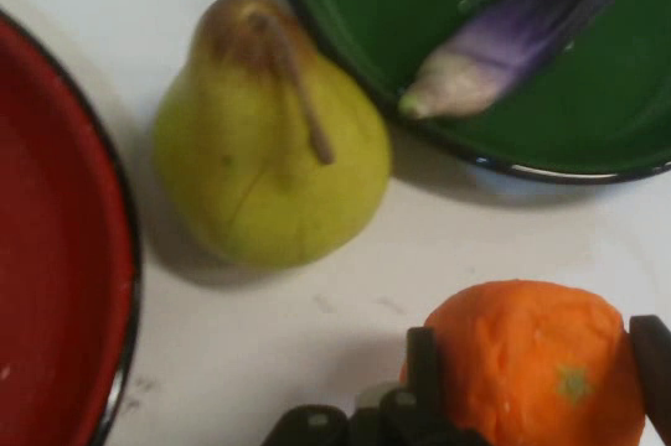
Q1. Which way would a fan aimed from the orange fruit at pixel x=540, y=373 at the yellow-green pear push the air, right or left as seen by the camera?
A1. Left

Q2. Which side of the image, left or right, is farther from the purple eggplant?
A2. Left

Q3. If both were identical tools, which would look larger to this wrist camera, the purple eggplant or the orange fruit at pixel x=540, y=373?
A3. The orange fruit

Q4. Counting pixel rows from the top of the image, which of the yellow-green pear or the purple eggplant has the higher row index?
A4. The yellow-green pear

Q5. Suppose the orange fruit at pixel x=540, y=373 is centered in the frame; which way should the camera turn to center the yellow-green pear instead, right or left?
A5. Left

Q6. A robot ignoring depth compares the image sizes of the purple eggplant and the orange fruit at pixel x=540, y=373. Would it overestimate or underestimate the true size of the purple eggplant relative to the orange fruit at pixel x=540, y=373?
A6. Underestimate

